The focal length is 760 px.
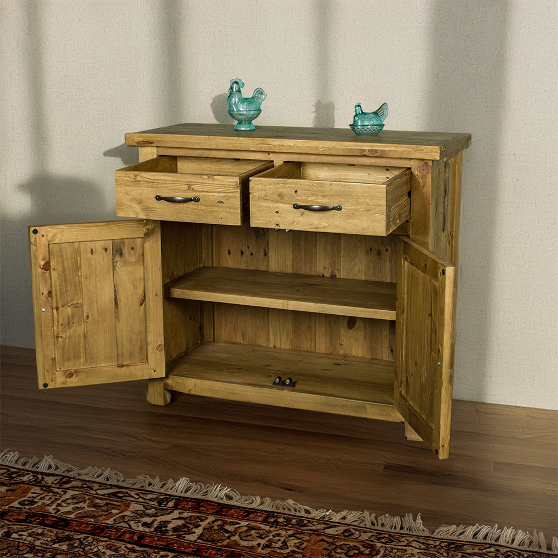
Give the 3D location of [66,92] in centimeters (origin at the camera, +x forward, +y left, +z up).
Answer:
(307, 86, 76)

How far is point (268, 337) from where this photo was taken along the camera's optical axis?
9.51 feet

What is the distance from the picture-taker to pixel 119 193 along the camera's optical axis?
2271 mm

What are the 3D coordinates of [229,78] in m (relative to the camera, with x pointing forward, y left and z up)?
(2.83, 0.18, 0.75)

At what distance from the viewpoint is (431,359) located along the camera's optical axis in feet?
6.65

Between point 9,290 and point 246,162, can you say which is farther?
point 9,290

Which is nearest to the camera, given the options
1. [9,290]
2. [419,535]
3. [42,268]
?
[419,535]

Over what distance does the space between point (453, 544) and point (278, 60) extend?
68.8 inches

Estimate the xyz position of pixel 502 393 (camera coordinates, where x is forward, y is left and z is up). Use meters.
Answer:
(2.74, -0.81, -0.41)

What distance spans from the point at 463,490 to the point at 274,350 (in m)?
0.96

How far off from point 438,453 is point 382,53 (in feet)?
4.56

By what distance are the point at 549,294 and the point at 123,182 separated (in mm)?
1478

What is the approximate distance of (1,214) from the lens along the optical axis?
329 centimetres

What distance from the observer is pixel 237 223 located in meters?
2.14

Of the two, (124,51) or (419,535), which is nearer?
(419,535)

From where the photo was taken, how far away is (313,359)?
9.09 ft

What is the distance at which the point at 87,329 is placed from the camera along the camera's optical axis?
8.09ft

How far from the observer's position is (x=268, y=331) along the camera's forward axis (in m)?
2.89

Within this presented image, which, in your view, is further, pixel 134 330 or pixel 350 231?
pixel 134 330

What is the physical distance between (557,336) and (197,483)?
1.35 m

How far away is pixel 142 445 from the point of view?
2.39 meters

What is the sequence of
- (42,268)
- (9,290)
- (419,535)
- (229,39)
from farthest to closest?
(9,290) → (229,39) → (42,268) → (419,535)

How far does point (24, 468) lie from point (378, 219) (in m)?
1.26
